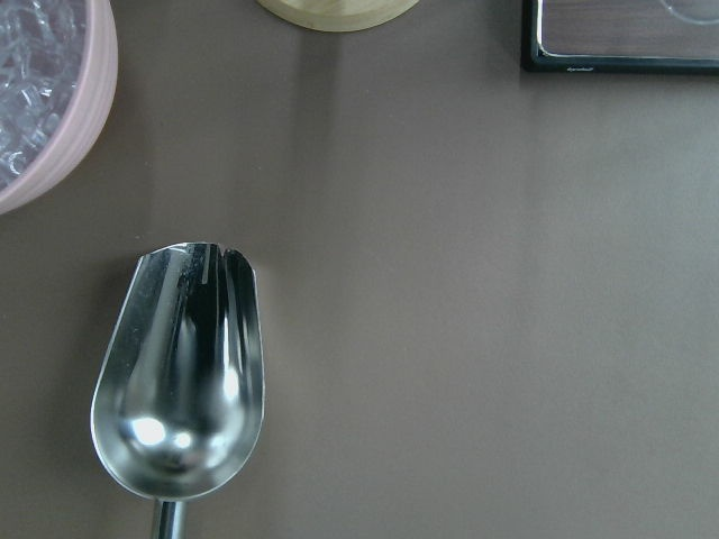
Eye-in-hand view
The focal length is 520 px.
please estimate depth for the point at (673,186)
13.0 in

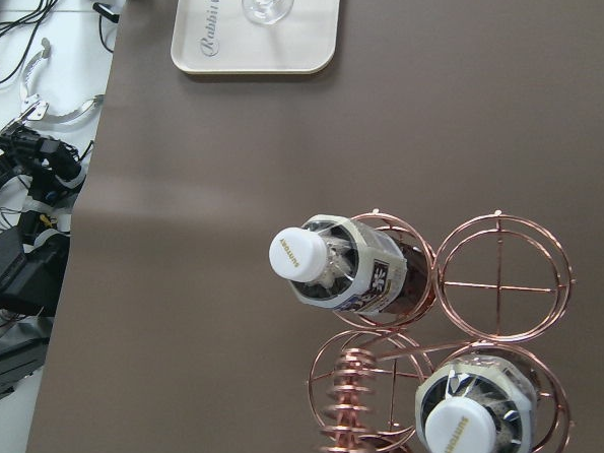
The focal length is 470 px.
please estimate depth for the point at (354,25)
23.4 in

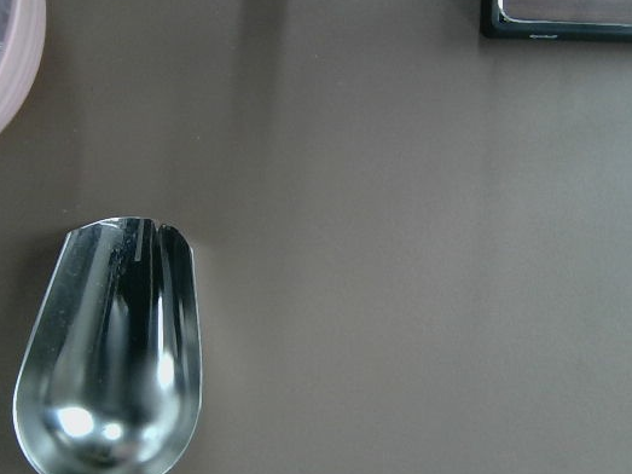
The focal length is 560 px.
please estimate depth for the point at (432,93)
13.0 in

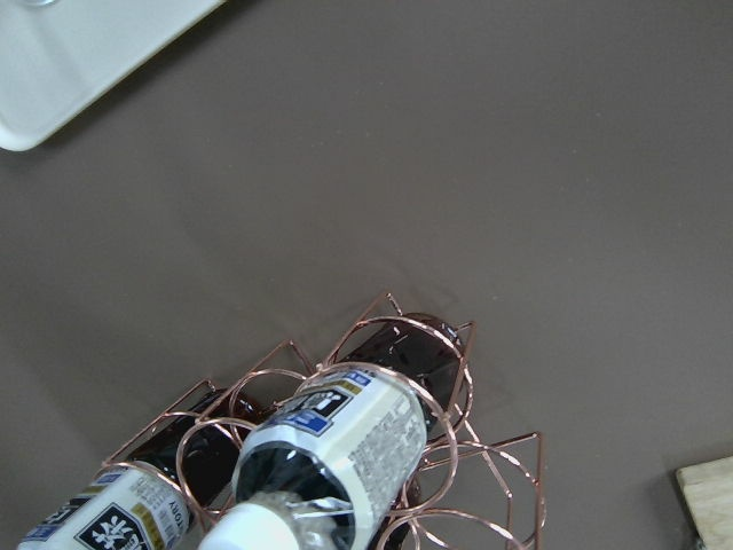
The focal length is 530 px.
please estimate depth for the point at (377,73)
12.4 in

